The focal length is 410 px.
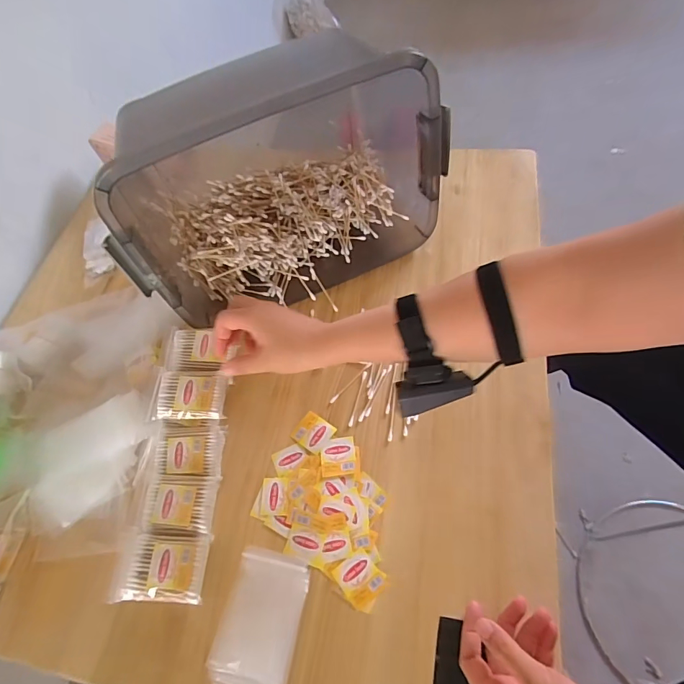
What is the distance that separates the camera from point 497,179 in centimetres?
64.9

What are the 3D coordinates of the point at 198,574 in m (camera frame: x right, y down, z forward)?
(-0.142, 0.231, 0.407)

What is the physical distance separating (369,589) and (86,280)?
0.61 m

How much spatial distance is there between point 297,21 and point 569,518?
2.15 m

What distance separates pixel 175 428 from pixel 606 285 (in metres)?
0.44

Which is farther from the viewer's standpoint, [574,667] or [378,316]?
[574,667]

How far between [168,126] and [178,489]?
17.53 inches

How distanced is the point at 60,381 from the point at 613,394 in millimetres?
746

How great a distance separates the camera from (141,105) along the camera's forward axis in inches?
19.75

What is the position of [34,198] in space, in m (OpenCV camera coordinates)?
(-0.551, -0.258, 0.742)

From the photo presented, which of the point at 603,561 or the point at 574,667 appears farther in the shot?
the point at 603,561

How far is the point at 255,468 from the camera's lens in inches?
19.65

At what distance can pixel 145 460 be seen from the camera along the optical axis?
46.1 centimetres

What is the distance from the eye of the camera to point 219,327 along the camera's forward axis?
1.433 feet

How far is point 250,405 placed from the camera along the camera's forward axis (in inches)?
20.49

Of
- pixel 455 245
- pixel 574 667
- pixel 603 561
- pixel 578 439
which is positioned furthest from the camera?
pixel 578 439

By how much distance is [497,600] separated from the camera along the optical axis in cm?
39.2

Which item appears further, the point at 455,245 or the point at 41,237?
the point at 41,237

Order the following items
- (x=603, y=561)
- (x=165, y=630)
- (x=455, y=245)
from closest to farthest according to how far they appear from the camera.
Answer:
(x=165, y=630)
(x=455, y=245)
(x=603, y=561)

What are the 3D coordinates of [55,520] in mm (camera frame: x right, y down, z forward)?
(-318, 198, 457)

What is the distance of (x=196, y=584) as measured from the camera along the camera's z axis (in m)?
0.40

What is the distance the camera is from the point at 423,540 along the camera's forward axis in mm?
427

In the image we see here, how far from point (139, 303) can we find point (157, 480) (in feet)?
0.82
